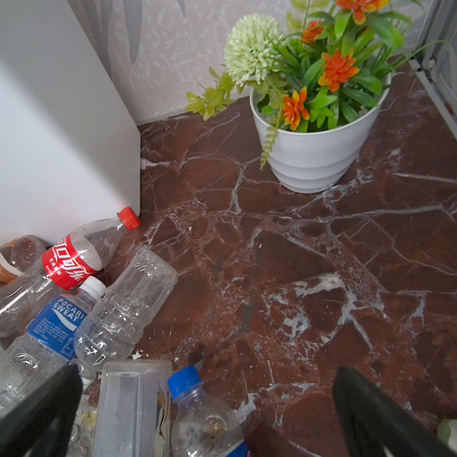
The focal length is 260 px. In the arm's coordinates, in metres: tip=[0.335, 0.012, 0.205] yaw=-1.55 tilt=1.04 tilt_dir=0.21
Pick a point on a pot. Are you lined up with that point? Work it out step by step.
Pot: at (310, 159)
Spot straight below the gripper: (262, 388)
Gap right in the image ≈ 0.082 m
Gap up in the image ≈ 0.187 m
Image right, in the arm's axes = (cos(yaw), sin(yaw)) = (cos(-1.55), sin(-1.55)) = (0.021, -1.000)
Image up, in the arm's axes = (-sin(yaw), cos(yaw)) = (1.000, 0.021)
Move = gap right × image right + gap up × image up = 0.082 × (0.021, -1.000) + 0.187 × (1.000, 0.021) = (0.189, -0.078) m
Target = tip + move = (0.335, 0.012) + (0.189, -0.078) = (0.524, -0.066) m
Distance to move = √(0.189² + (-0.078)²) = 0.204 m
Lined up (within 0.02 m)? 0.204 ≥ 0.02, so no
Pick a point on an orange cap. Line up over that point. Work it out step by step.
Orange cap: at (128, 218)
Spot straight below the gripper: (262, 388)
Gap right in the image ≈ -0.153 m
Gap up in the image ≈ 0.190 m
Image right, in the arm's axes = (cos(yaw), sin(yaw)) = (cos(-1.55), sin(-1.55)) = (0.021, -1.000)
Image up, in the arm's axes = (-sin(yaw), cos(yaw)) = (1.000, 0.021)
Move = gap right × image right + gap up × image up = -0.153 × (0.021, -1.000) + 0.190 × (1.000, 0.021) = (0.187, 0.157) m
Target = tip + move = (0.335, 0.012) + (0.187, 0.157) = (0.522, 0.169) m
Distance to move = √(0.187² + 0.157²) = 0.244 m
Lined up before the move (within 0.02 m)? 0.244 ≥ 0.02, so no
